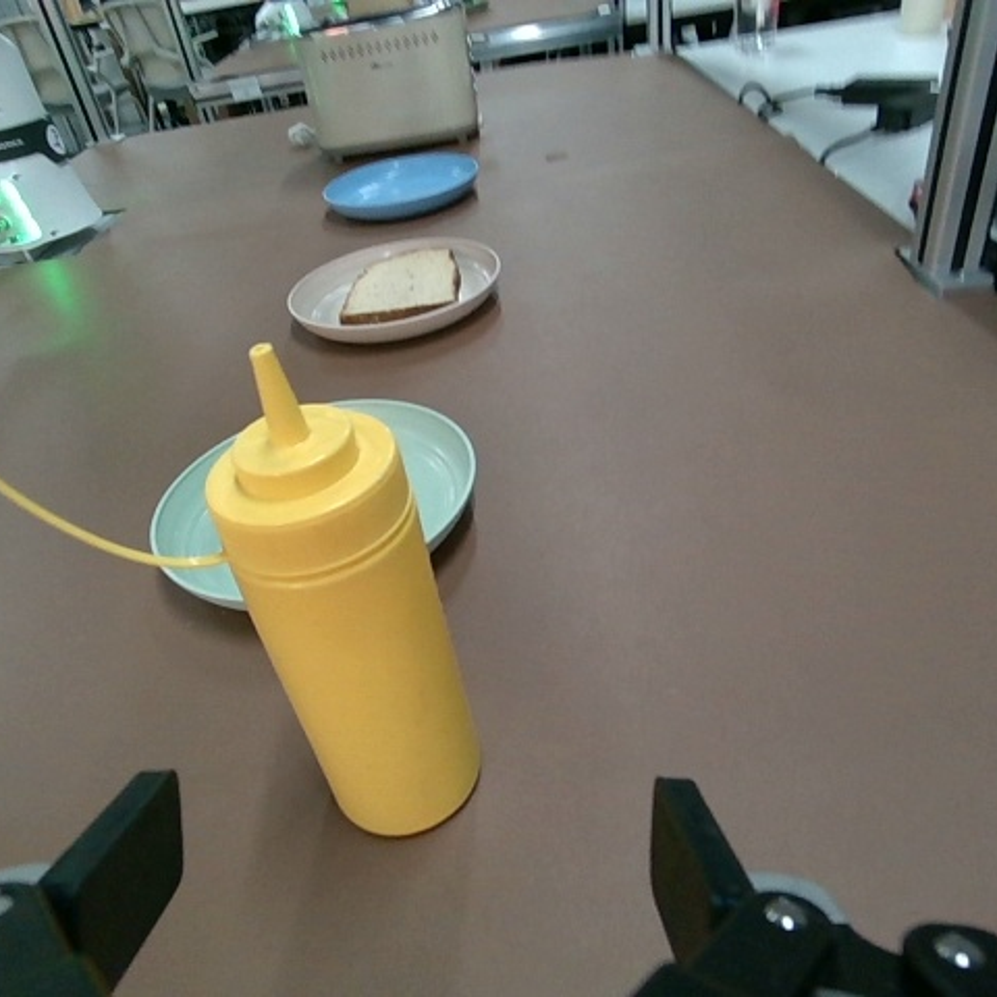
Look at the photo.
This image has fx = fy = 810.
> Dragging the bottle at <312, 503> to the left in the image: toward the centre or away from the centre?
away from the centre
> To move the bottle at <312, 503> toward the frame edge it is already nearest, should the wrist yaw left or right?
right
